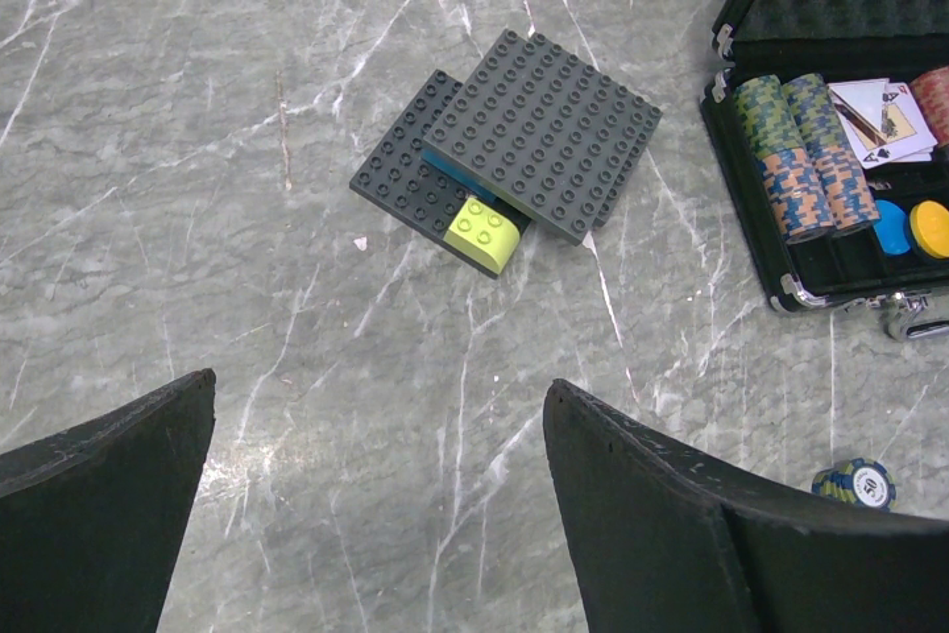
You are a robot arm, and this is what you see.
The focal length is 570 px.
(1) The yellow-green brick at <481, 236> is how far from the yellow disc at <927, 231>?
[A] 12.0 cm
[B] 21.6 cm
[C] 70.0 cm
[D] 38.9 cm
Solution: [D]
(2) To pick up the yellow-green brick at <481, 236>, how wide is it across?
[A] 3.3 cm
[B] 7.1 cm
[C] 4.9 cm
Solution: [C]
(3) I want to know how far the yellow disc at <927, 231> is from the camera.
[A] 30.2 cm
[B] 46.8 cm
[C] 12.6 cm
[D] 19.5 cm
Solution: [B]
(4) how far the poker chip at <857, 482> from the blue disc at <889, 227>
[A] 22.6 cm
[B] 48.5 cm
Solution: [A]
